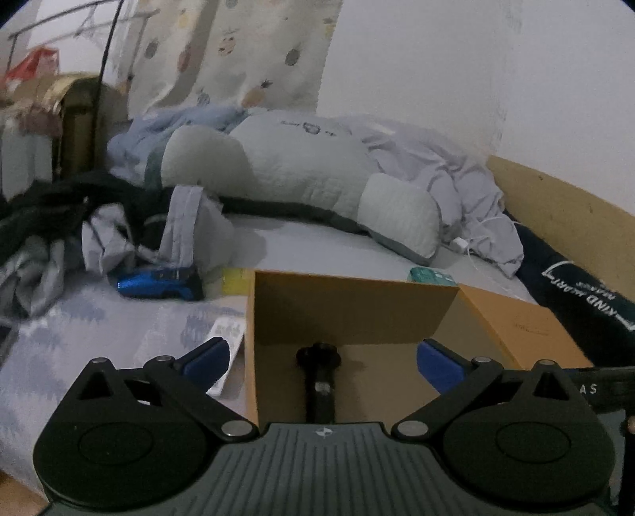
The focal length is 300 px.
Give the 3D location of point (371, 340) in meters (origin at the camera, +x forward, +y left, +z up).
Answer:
(0.421, -0.065, -0.099)

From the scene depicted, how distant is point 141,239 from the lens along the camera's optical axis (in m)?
0.42

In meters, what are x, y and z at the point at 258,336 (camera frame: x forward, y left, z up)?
(0.369, 0.087, -0.082)

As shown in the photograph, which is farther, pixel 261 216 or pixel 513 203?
pixel 513 203

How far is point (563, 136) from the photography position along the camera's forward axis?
938mm

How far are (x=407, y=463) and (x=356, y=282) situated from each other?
308 millimetres

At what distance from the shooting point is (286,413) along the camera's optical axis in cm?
29.8

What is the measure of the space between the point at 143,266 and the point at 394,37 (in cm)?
150.7

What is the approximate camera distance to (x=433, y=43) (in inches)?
44.68

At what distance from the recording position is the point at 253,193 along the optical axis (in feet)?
2.32

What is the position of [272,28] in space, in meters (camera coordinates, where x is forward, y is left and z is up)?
(1.040, 0.260, 1.158)

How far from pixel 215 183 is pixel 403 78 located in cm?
118.1

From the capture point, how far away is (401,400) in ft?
1.14

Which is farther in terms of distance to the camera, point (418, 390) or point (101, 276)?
point (101, 276)

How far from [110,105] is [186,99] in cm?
45.1

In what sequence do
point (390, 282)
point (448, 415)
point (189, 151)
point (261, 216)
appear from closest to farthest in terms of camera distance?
point (448, 415), point (390, 282), point (189, 151), point (261, 216)

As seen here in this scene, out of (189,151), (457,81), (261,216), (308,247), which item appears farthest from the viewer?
(457,81)

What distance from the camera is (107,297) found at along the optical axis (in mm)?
364

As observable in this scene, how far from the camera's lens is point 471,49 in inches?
45.13

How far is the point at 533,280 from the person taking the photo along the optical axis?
804 mm

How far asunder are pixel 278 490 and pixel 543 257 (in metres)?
1.12

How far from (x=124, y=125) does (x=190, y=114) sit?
0.75 m

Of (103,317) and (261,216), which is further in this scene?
(261,216)
